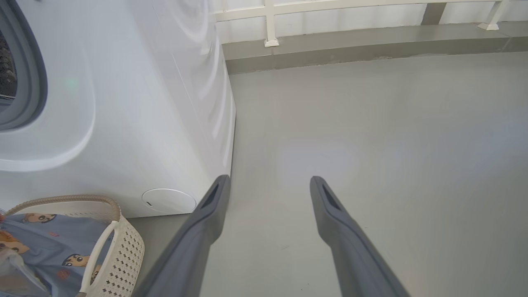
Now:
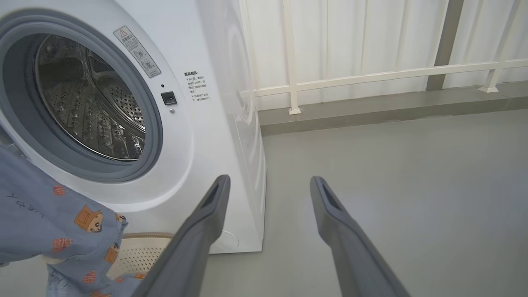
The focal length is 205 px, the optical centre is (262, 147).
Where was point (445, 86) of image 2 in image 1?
[442, 20]
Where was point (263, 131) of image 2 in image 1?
[231, 67]
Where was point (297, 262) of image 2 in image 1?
[267, 219]
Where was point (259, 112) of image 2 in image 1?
[225, 43]
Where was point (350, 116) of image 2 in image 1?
[336, 51]
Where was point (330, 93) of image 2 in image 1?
[314, 21]
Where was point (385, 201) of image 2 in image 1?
[370, 149]
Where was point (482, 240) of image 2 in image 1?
[472, 191]
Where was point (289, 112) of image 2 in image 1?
[265, 44]
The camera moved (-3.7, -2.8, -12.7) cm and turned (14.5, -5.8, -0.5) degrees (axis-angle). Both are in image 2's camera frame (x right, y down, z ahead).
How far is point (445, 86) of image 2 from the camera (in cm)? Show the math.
Same point in image 1: (442, 20)
Lens distortion: too large to triangulate
Estimated depth ≈ 114.2 cm
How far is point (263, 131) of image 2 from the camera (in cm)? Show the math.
Same point in image 1: (231, 67)
Lens distortion: small
Without the rotation = (231, 67) rotated by (-14.5, 5.8, 0.5) degrees = (254, 123)
Parallax in x = 254 - 263 = -9 px, too small to triangulate
Estimated depth ≈ 109.1 cm
